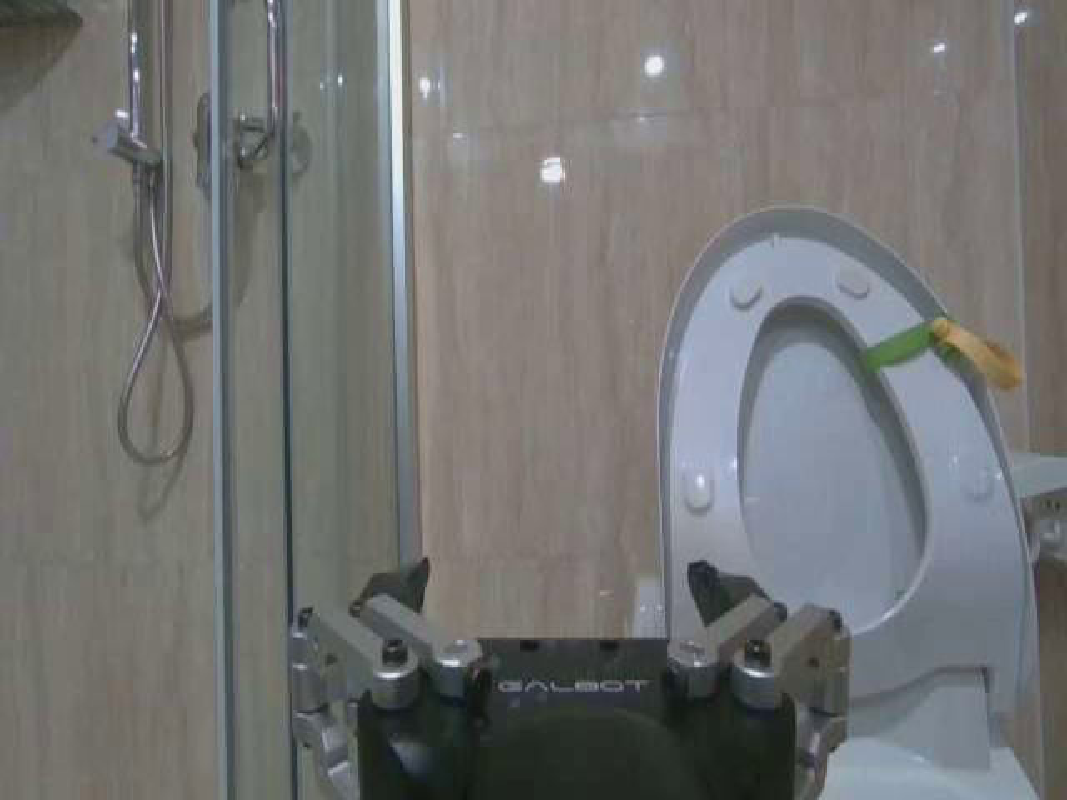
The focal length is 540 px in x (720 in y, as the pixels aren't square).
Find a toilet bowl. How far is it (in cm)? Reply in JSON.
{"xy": [827, 479], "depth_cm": 66.5}
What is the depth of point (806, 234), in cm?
71.8
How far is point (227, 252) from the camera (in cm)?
62.8
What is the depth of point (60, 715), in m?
1.01
